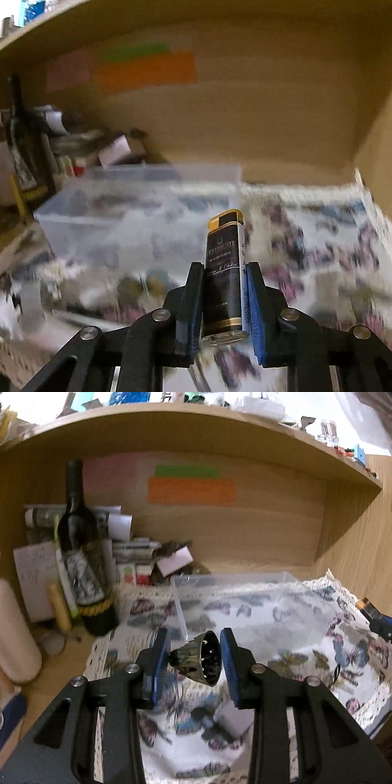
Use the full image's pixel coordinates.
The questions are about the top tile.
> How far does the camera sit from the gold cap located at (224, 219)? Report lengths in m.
The z-distance from the camera to the gold cap located at (224, 219) is 0.138 m.
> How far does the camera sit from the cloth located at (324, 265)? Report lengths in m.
The z-distance from the camera to the cloth located at (324, 265) is 0.241 m.
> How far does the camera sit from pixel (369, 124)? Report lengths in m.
The z-distance from the camera to pixel (369, 124) is 0.312 m.
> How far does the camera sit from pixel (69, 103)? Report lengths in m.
The z-distance from the camera to pixel (69, 103) is 0.482 m.
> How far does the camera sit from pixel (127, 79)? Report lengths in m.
The z-distance from the camera to pixel (127, 79) is 0.436 m.
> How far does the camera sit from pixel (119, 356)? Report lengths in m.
The z-distance from the camera to pixel (119, 356) is 0.061 m.
